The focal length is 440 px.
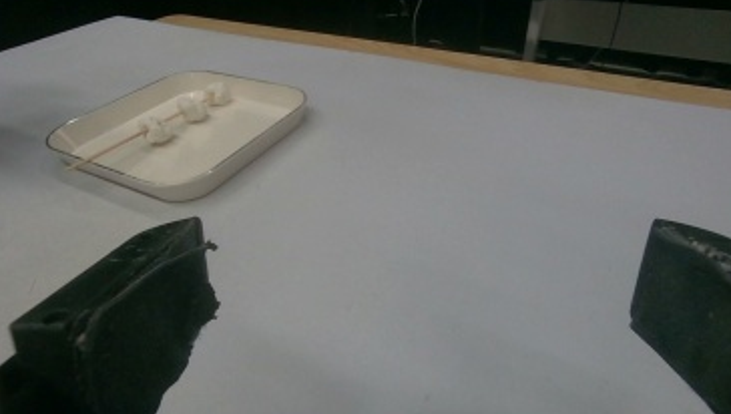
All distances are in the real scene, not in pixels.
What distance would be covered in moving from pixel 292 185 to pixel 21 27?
96.2cm

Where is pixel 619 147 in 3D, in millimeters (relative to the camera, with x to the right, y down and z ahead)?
(177, -41, 300)

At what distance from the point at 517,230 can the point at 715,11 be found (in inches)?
61.36

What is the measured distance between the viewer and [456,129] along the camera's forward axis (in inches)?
13.00

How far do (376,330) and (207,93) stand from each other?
0.954ft

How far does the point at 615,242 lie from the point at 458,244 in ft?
0.273

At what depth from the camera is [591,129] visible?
0.321 m

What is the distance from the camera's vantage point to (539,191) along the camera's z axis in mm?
266

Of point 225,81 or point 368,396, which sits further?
point 225,81

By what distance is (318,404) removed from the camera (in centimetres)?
16.9

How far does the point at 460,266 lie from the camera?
8.72 inches

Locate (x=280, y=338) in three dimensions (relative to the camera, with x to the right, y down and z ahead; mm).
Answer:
(-38, 58, 194)

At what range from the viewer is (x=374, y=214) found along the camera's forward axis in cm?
25.8

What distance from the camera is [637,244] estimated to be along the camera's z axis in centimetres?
22.6

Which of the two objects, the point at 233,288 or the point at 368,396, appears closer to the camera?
the point at 368,396

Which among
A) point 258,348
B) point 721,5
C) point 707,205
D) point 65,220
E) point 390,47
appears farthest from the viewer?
point 721,5

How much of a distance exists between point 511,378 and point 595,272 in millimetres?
78

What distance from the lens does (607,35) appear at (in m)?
1.483

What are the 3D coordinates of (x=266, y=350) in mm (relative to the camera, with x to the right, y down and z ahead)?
(-43, 62, 190)

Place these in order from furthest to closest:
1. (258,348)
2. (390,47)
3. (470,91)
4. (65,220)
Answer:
(390,47), (470,91), (65,220), (258,348)

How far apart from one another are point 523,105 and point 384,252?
203 millimetres

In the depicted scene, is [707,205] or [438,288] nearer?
[438,288]

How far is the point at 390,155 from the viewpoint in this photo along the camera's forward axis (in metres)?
0.306
